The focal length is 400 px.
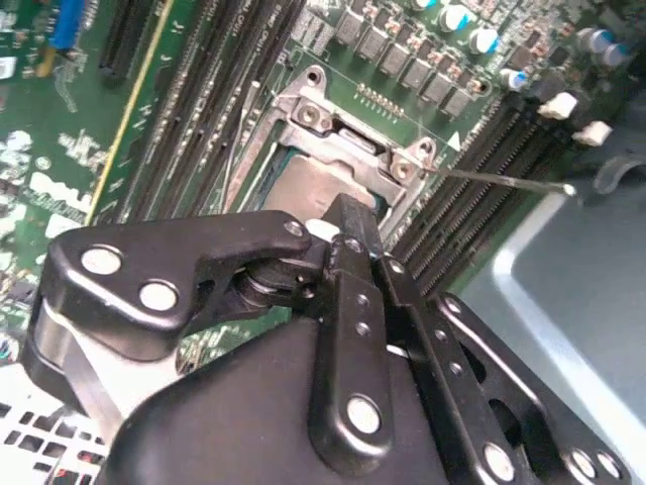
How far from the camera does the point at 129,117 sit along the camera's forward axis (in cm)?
13.2

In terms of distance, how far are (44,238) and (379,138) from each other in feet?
0.53

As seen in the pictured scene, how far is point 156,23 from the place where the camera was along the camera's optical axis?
0.15 m

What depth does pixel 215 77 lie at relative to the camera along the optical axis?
0.16 metres

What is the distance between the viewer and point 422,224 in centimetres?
19.0

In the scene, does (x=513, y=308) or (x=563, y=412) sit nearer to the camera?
(x=563, y=412)

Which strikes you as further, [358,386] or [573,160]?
[573,160]

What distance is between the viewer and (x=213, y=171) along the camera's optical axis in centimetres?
17.4

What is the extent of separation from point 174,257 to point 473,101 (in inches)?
5.63

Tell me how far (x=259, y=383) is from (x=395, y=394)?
0.03m

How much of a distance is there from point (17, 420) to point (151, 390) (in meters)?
0.25

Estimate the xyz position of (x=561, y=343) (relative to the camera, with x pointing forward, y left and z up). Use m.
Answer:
(0.152, -0.092, -0.039)

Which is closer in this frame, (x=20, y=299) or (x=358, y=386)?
(x=358, y=386)

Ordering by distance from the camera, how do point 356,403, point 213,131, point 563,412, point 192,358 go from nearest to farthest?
point 356,403
point 563,412
point 213,131
point 192,358

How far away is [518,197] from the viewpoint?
0.617 ft

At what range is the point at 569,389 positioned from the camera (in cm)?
14.0

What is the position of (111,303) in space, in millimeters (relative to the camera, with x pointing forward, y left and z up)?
(62, 33, -10)

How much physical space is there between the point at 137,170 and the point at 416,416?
0.15m

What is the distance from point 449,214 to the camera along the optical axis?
0.19m

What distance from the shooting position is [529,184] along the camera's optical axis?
0.13 m

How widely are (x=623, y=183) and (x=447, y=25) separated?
0.313 feet

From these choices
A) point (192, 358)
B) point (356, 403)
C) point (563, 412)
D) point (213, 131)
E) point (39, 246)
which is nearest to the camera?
point (356, 403)

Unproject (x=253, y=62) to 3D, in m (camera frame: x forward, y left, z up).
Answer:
(0.154, 0.026, 0.069)
